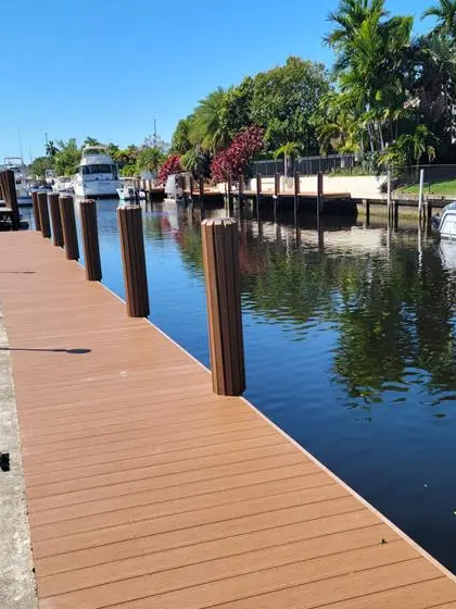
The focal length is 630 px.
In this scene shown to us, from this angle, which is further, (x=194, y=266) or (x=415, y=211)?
(x=415, y=211)

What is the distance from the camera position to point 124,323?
28.4 feet

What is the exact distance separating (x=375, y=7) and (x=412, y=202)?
11.8 m

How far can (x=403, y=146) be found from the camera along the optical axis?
32.6m

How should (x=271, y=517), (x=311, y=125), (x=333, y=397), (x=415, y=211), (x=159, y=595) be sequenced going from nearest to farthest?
1. (x=159, y=595)
2. (x=271, y=517)
3. (x=333, y=397)
4. (x=415, y=211)
5. (x=311, y=125)

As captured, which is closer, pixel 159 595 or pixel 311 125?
pixel 159 595

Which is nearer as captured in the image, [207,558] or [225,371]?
[207,558]

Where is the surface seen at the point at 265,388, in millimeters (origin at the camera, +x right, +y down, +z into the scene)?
(489, 1104, 8282)

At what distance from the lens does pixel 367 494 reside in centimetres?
554

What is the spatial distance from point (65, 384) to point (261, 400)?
268cm

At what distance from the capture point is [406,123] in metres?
34.3

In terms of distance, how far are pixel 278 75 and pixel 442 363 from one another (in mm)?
42033

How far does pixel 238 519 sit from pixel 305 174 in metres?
40.8

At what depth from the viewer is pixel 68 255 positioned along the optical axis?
50.5 ft

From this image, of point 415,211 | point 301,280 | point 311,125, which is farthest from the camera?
point 311,125

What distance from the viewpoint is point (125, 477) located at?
4.12 metres

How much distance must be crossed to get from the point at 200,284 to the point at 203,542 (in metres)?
13.2

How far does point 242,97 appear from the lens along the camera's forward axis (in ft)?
169

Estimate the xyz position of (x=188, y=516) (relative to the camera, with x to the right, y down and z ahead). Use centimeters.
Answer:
(-23, 122, 363)

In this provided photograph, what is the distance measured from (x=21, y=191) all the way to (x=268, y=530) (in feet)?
229

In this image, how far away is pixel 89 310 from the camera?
9518 mm

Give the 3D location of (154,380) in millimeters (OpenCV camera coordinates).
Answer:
(-723, 744, 6207)

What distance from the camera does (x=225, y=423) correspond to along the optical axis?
5.03 meters
